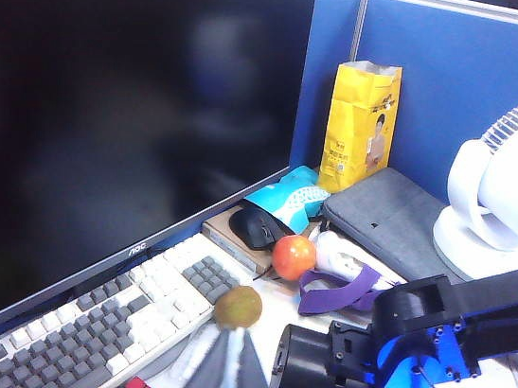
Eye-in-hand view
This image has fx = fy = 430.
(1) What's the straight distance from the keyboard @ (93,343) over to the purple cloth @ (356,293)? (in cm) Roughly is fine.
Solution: 37 centimetres
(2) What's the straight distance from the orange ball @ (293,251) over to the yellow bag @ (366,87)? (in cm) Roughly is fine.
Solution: 35 centimetres
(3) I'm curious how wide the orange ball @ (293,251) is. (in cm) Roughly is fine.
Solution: 7 centimetres
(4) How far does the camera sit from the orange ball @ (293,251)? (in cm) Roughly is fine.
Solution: 71 centimetres
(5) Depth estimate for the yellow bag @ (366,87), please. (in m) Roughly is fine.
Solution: 0.84 metres
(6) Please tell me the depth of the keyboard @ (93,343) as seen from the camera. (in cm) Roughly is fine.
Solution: 55 centimetres
